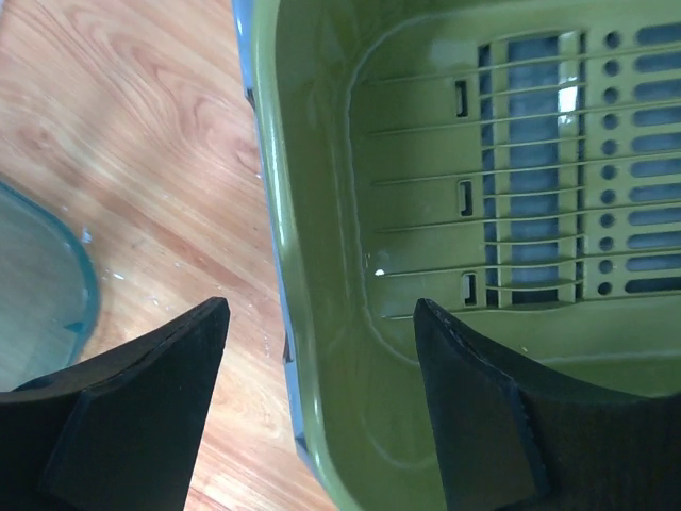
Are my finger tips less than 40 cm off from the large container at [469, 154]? Yep.
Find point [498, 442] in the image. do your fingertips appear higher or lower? Higher.
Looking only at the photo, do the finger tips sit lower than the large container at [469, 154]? Yep.
